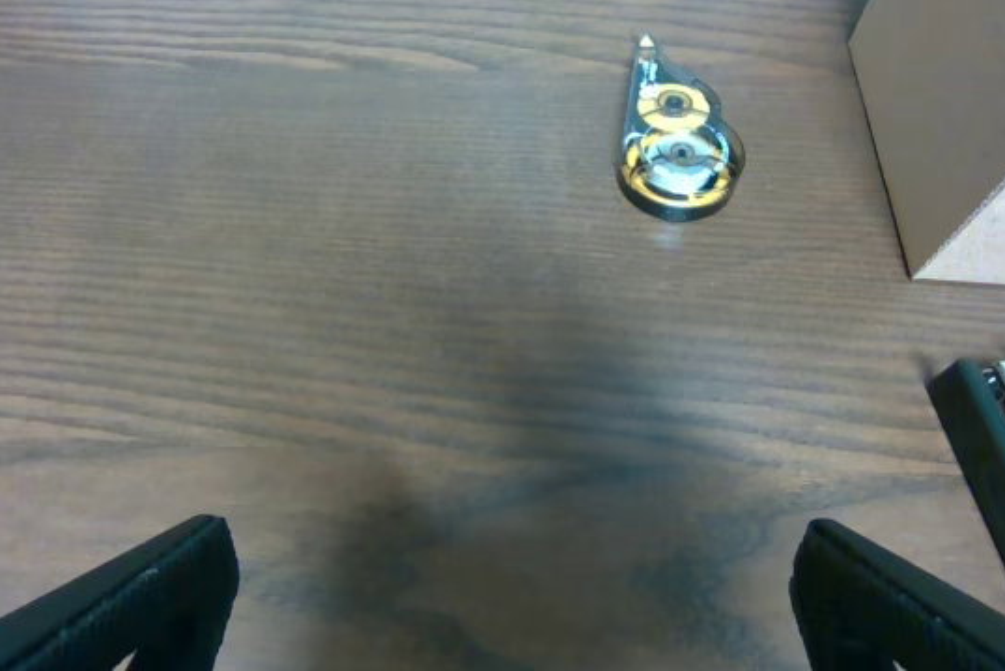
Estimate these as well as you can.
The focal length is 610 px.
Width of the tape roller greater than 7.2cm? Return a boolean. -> false
